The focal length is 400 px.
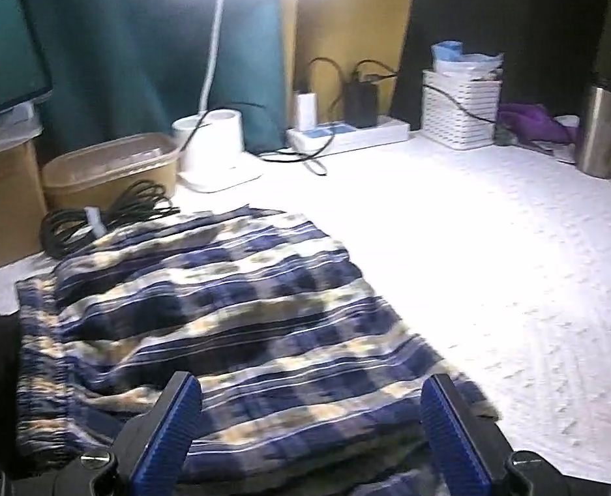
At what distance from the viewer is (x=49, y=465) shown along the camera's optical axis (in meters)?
0.130

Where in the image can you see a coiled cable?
(98, 225)

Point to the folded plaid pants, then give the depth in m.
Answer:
(248,341), 0.233 m

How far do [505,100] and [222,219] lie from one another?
2.103ft

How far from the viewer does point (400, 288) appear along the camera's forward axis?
1.058 ft

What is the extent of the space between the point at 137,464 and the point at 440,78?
62.9cm

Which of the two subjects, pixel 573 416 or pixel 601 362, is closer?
pixel 573 416

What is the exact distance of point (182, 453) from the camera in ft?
0.301

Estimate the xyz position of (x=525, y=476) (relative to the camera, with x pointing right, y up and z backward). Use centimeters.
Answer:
(4.4, -4.4, -6.1)

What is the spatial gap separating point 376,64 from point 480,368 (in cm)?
48.9

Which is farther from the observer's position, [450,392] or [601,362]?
[601,362]

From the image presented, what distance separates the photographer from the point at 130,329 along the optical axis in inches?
8.17

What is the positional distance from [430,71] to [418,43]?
0.178ft

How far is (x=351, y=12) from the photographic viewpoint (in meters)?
0.503

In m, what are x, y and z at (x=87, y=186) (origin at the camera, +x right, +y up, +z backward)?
(-0.229, 0.068, -0.374)

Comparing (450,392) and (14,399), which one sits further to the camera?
(14,399)

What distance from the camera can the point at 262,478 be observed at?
0.146 metres

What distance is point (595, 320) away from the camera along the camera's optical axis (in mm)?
281

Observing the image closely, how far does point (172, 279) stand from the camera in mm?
237
